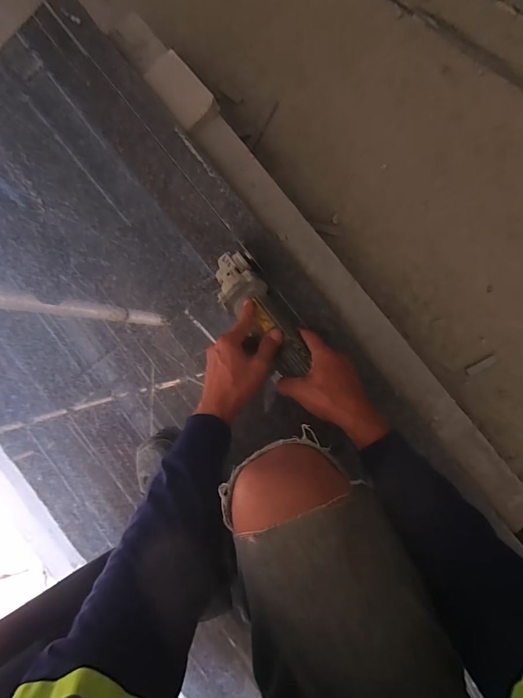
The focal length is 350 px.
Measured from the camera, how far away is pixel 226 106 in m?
0.776

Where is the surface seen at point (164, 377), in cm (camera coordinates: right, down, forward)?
(-17.4, 5.1, 62.3)

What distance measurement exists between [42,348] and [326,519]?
1.990 ft

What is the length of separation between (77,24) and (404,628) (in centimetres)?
99.3

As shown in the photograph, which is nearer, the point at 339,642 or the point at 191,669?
the point at 339,642

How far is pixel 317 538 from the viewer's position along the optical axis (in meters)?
0.275

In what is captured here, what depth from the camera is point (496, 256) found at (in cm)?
71.6

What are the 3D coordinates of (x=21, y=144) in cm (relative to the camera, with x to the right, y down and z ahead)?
(-44.3, -37.7, 64.1)

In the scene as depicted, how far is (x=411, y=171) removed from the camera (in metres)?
0.729

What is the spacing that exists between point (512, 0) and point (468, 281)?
0.562 metres

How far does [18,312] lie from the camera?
658mm

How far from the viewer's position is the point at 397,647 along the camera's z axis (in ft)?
0.877

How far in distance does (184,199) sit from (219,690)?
880 mm

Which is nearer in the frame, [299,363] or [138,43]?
[299,363]

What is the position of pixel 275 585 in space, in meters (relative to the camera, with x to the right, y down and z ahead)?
(0.011, 0.188, 0.276)

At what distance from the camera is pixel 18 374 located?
2.146ft

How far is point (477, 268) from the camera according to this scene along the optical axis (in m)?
0.723

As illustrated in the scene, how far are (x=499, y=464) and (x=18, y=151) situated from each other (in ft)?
3.362

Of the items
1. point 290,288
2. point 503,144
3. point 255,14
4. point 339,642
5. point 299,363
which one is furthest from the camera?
point 255,14

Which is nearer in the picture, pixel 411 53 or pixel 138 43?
pixel 138 43

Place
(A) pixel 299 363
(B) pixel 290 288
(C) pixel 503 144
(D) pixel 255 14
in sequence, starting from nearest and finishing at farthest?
(A) pixel 299 363 < (B) pixel 290 288 < (C) pixel 503 144 < (D) pixel 255 14

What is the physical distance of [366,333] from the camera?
2.017 feet

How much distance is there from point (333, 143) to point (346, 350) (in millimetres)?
485
